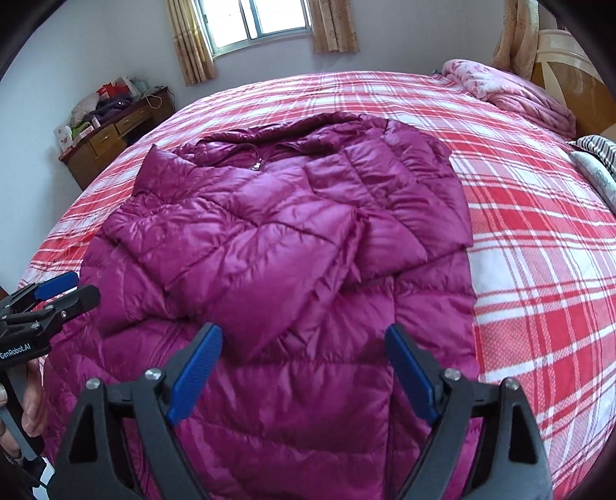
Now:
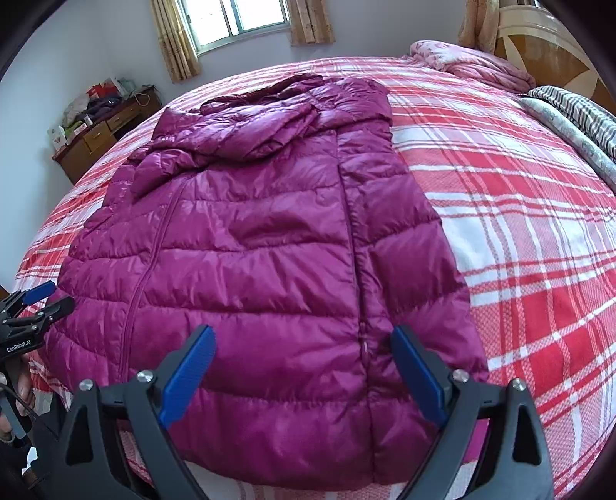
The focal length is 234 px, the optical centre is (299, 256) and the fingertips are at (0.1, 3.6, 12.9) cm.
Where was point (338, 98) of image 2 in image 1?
[395, 185]
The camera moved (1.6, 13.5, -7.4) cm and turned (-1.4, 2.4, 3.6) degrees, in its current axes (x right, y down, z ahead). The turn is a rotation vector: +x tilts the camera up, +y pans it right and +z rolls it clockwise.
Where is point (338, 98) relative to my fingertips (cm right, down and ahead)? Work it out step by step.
In image 1: (395, 185)
Lens distortion: too large to triangulate
Depth ≈ 24.4 cm
Right of the camera ≈ 5.1 cm
Down from the camera ≈ -20.0 cm
From the fingertips = (right, down, depth) - fingertips = (5.1, -20.0, 24.4) - (0.1, 3.6, 12.9) = (5.0, -23.6, 11.5) cm
Between the fingers? no
